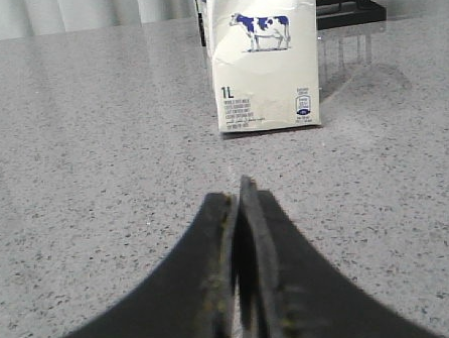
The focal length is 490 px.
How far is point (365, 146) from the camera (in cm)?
32.3
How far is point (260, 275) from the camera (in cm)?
8.2
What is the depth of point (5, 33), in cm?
75.8
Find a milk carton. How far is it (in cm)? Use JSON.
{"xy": [259, 11], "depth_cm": 32.2}
